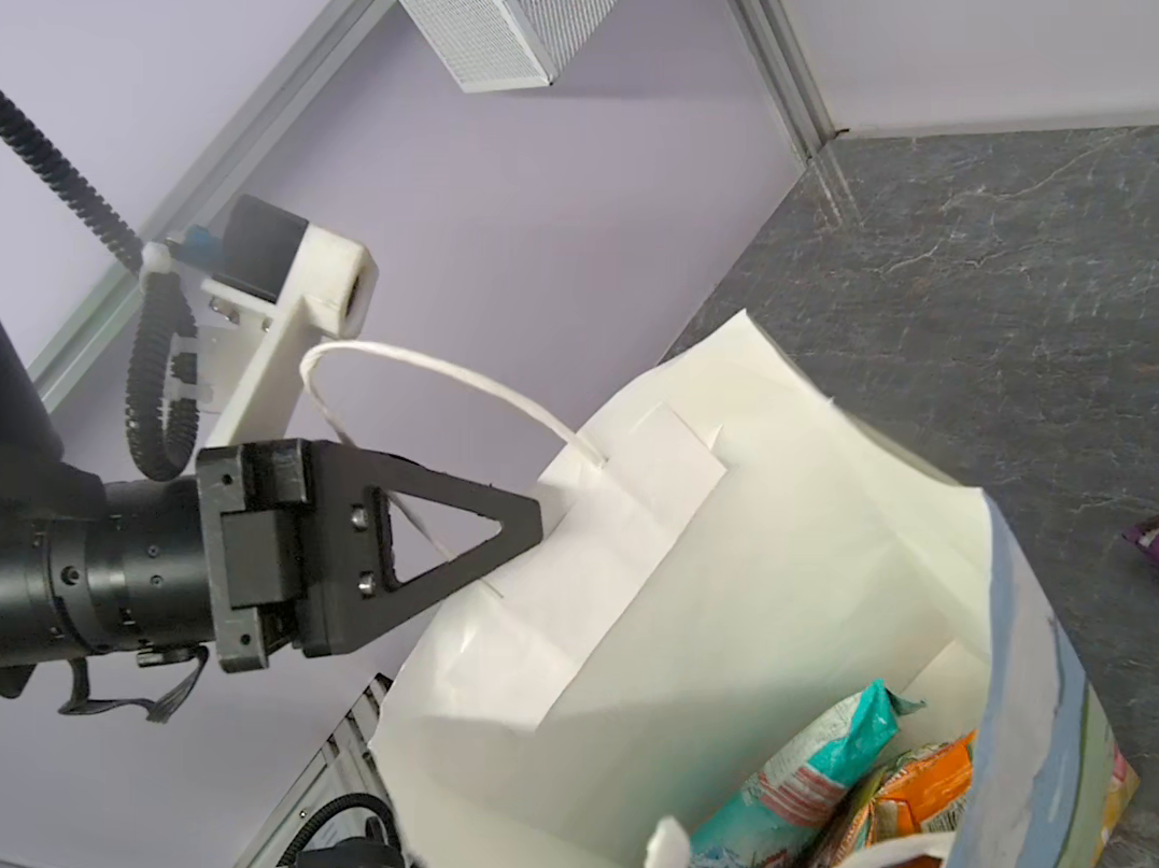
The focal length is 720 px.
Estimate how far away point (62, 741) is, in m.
0.624
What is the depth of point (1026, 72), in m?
0.588
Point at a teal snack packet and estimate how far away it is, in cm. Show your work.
Position in the image: (748, 845)
Edges: (758, 770), (817, 831)
Span in the image = sqrt((817 - 758)^2 + (831 - 770)^2) = 85 px
Physical span ≈ 4.0 cm
Depth = focal length * physical span / span in the image = 720 * 4.0 / 85 = 33.9 cm
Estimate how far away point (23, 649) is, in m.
0.225
